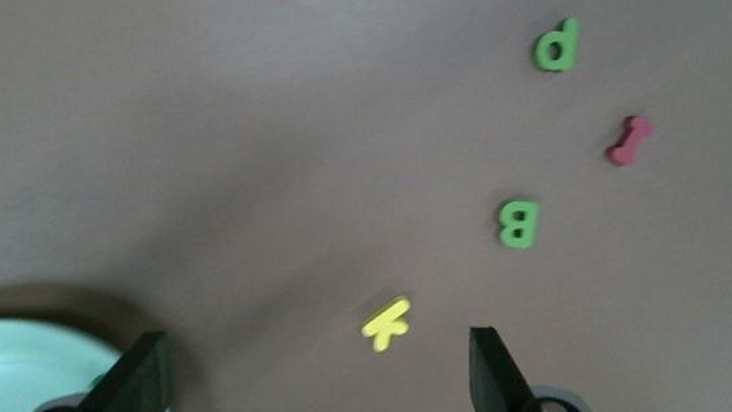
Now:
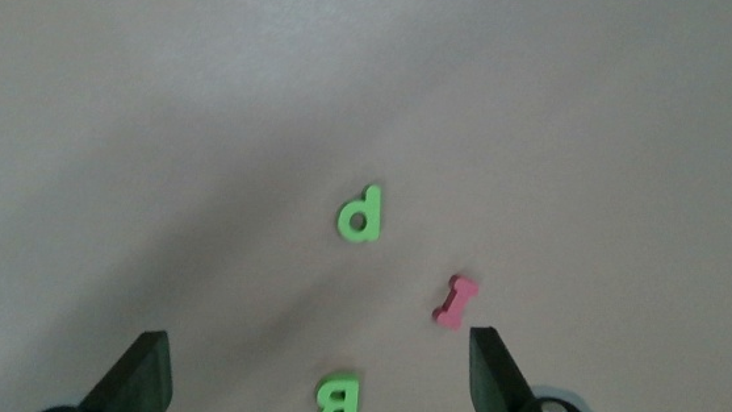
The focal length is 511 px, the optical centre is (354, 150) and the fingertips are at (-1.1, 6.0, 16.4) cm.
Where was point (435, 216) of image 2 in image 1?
[619, 56]
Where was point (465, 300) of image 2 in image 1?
[639, 140]
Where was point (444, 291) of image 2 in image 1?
[618, 131]
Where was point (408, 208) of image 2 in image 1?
[598, 44]
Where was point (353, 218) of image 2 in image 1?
[550, 47]
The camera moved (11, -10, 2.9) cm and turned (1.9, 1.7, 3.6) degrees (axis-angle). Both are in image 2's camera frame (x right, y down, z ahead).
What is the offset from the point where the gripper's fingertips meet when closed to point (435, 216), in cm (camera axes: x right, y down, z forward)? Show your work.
In image 1: (619, 56)
Lens distortion: small
Without the rotation = (619, 56) rotated by (-1.9, -1.7, -3.6) degrees = (593, 59)
Parallax in x = 593 − 435 = 158 px
Pixels from centre = 593 − 354 = 239 px
Depth = (focal length × move right − pixels from centre × move ahead) / parallax = (511 × 11 − 239 × 2.9) / 158 = (5621 − 693.1) / 158 = 4927.9 / 158 = 31.2 cm
Right of the camera = (x − centre x) × depth / focal length = (435 − 354) × 31.2 / 511 = 4.9 cm
Down from the camera = (y − centre y) × depth / focal length = (216 − 150) × 31.2 / 511 = 4.0 cm
Offset = (right, down, depth) − fingertips = (4.9, 4.0, 31.2) − (-1.1, 6.0, 16.4) = (6.0, -2.0, 14.8) cm
Would the fingertips close on that exact spot? no
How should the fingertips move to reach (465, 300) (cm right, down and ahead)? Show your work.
In image 1: (639, 140)
Lens distortion: small
Without the rotation = (639, 140) rotated by (-1.9, -1.7, -3.6) degrees = (619, 140)
Parallax in y = 140 − 300 = -160 px
Pixels from centre = 140 − 150 = -10 px
Depth = (focal length × move down − pixels from centre × move ahead) / parallax = (511 × (-10) − (-10) × 2.9) / (-160) = (-5110 − (-29)) / (-160) = -5081 / (-160) = 31.8 cm
Right of the camera = (x − centre x) × depth / focal length = (465 − 354) × 31.8 / 511 = 6.9 cm
Down from the camera = (y − centre y) × depth / focal length = (300 − 150) × 31.8 / 511 = 9.3 cm
Offset = (right, down, depth) − fingertips = (6.9, 9.3, 31.8) − (-1.1, 6.0, 16.4) = (8.0, 3.3, 15.4) cm
Would the fingertips close on that exact spot? no
